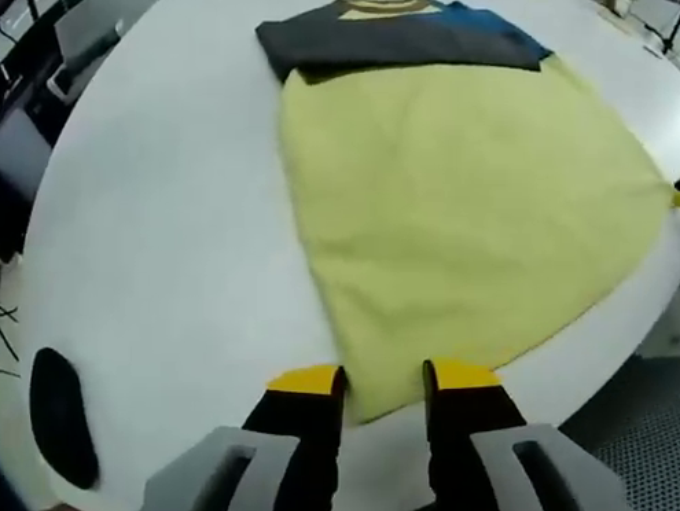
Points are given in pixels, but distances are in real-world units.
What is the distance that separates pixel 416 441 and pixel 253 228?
0.138 meters

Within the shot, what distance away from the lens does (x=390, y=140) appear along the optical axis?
17.7 cm

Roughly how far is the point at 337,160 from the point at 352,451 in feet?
0.527

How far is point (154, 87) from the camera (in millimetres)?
238

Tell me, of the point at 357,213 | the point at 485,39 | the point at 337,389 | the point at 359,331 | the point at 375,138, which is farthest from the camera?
the point at 485,39

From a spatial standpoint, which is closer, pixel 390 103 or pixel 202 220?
pixel 202 220

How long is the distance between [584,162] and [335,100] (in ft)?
0.686

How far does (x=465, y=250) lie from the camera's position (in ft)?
0.476

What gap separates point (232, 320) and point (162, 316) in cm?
4.7

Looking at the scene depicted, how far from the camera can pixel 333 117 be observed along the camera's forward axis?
0.619 ft

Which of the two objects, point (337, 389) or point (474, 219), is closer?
point (337, 389)

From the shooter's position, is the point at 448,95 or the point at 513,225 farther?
the point at 448,95

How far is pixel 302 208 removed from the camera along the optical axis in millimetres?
161

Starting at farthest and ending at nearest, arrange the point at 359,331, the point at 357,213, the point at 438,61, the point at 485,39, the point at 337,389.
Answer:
the point at 485,39, the point at 438,61, the point at 357,213, the point at 359,331, the point at 337,389

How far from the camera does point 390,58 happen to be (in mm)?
212

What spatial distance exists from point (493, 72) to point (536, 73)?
0.066 m

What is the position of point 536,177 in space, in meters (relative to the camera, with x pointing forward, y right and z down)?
(0.161, 0.133, -0.052)

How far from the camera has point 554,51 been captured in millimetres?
248

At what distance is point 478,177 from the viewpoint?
163mm

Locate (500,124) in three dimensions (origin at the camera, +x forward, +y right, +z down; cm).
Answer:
(18.2, 12.1, -10.1)

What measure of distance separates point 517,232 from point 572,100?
0.681 feet

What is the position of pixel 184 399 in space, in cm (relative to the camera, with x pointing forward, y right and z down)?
(12.4, -8.4, 7.5)

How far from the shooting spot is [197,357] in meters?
0.133
